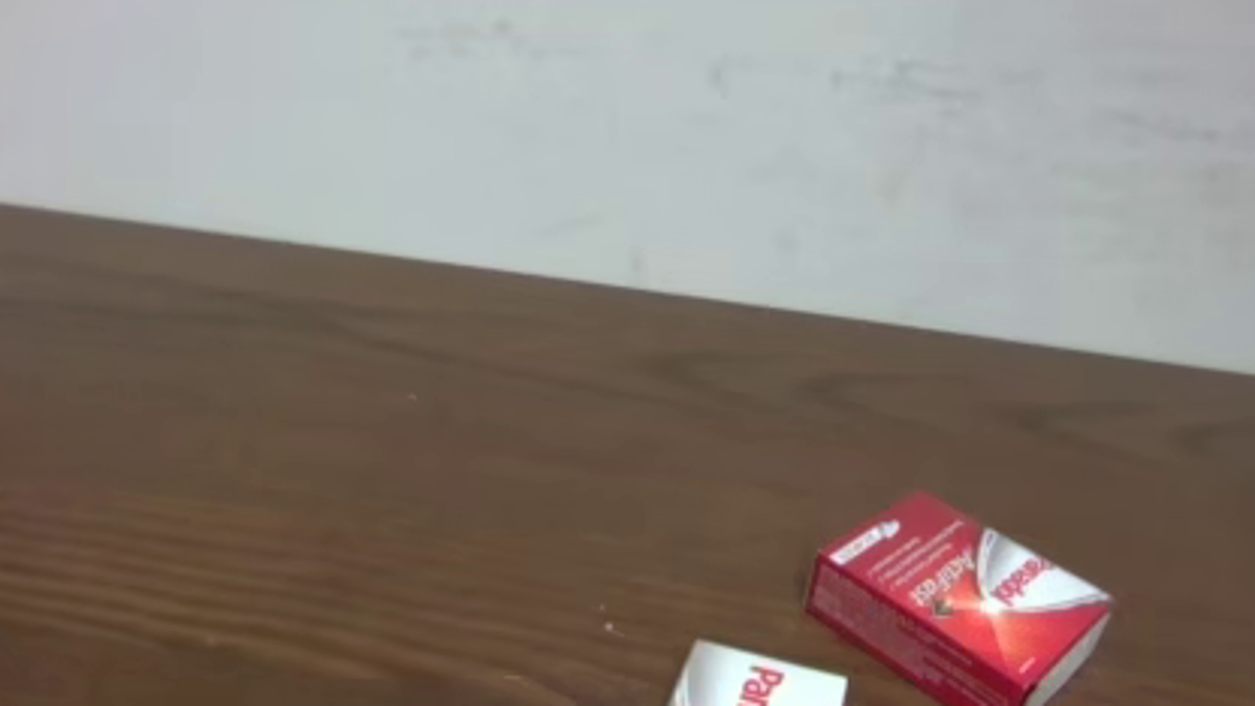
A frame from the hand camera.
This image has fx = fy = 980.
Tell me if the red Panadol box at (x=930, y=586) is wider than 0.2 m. No.
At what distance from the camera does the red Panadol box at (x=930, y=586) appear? Roughly 34.6 cm from the viewpoint.
